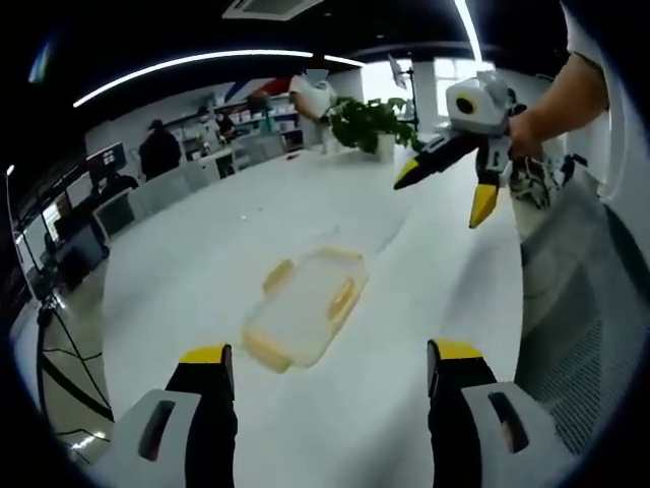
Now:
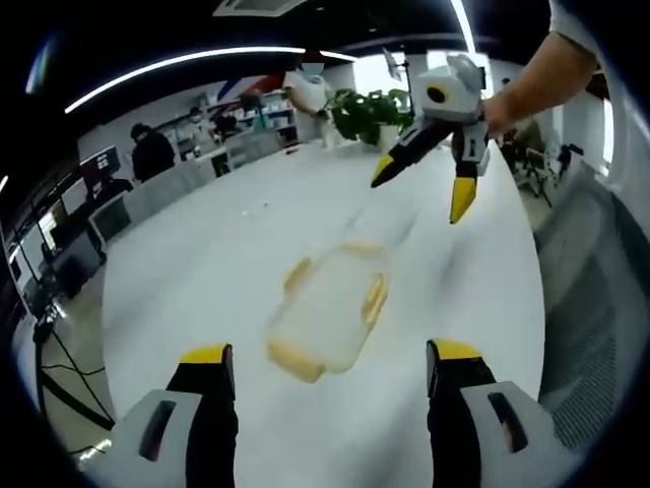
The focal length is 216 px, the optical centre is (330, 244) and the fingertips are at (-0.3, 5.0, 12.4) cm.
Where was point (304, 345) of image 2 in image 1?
[277, 341]
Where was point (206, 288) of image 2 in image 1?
[199, 285]
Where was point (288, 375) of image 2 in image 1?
[261, 367]
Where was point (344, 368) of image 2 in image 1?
[311, 363]
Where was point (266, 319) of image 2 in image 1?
[245, 316]
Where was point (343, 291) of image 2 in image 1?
[318, 293]
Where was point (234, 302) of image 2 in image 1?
[221, 299]
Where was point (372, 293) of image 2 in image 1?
[340, 296]
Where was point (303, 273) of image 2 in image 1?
[284, 275]
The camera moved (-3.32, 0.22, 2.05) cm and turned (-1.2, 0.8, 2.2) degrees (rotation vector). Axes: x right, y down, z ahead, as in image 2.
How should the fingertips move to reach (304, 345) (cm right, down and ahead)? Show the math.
In image 1: (277, 341)
Lens distortion: too large to triangulate
Depth ≈ 20.7 cm
Right of the camera ≈ -2.7 cm
Down from the camera ≈ 10.5 cm
Offset = (right, down, depth) - fingertips = (-2.7, 10.5, 20.7) - (-0.3, 5.0, 12.4) = (-2.4, 5.5, 8.3) cm
Between the fingers? no
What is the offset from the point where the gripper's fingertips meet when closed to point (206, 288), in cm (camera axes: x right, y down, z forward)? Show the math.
In image 1: (199, 285)
Lens distortion: too large to triangulate
Depth ≈ 29.7 cm
Right of the camera ≈ -19.5 cm
Down from the camera ≈ 6.9 cm
Offset = (right, down, depth) - fingertips = (-19.5, 6.9, 29.7) - (-0.3, 5.0, 12.4) = (-19.2, 1.9, 17.3) cm
Between the fingers? no
